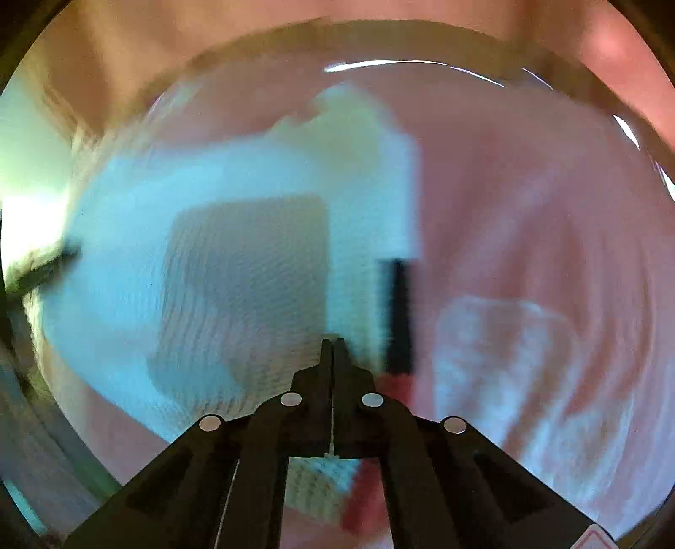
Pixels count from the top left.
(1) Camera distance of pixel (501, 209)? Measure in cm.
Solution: 17.0 centimeters
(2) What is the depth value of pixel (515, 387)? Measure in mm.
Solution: 119 millimeters
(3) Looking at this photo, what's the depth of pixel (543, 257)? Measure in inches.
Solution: 5.8 inches
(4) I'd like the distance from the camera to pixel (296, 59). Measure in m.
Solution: 0.343 meters
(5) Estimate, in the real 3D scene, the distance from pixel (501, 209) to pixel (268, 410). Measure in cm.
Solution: 20.5 centimeters
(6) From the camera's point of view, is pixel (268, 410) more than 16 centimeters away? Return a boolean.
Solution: False
